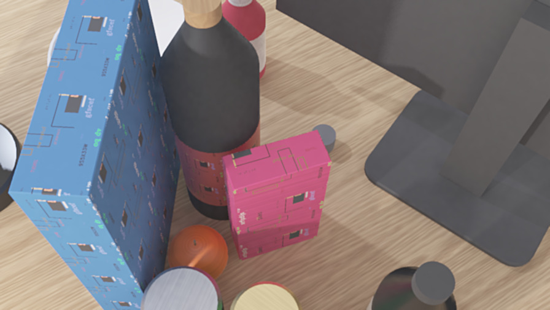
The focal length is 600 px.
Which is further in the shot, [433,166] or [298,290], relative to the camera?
[433,166]

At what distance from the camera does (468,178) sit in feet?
2.279

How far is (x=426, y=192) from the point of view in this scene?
2.336 ft

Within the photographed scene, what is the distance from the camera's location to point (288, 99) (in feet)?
2.590

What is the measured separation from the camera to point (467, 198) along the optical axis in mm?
709

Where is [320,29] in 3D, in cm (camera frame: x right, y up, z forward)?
(5.4, 14.8, 70.7)

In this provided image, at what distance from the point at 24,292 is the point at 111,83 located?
0.334 metres

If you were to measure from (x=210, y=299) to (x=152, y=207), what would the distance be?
0.365 ft

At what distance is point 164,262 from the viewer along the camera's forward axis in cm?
66.8

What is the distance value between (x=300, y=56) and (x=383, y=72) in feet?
0.384

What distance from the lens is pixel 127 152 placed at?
1.578 ft

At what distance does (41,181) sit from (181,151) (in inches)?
8.26

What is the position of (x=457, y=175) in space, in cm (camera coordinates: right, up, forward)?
(21.6, -2.4, 70.3)

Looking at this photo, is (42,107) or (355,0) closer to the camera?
(42,107)

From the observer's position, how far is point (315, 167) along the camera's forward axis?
0.539 meters

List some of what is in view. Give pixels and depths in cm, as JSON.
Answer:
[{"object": "box", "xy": [276, 193], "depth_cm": 55.7}, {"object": "bottle", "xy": [210, 99], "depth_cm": 49.7}]

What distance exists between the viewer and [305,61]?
2.701 ft

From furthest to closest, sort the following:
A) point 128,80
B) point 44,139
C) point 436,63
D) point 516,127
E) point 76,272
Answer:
1. point 436,63
2. point 516,127
3. point 76,272
4. point 128,80
5. point 44,139
